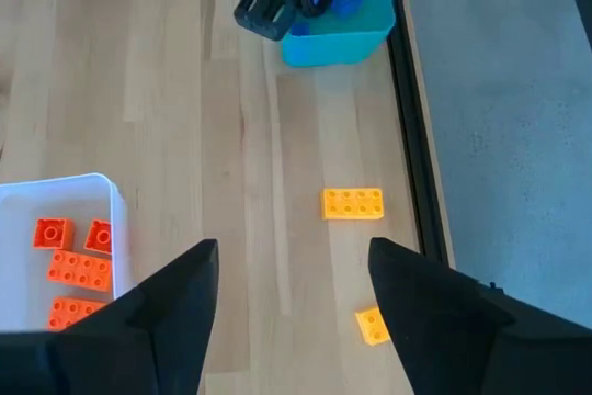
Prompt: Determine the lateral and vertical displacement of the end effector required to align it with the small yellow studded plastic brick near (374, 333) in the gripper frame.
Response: right 10.7 centimeters; down 19.9 centimeters

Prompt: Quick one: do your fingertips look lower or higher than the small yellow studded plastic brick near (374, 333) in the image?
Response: higher

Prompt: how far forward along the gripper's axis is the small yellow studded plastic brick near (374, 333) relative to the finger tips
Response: approximately 19.4 centimeters

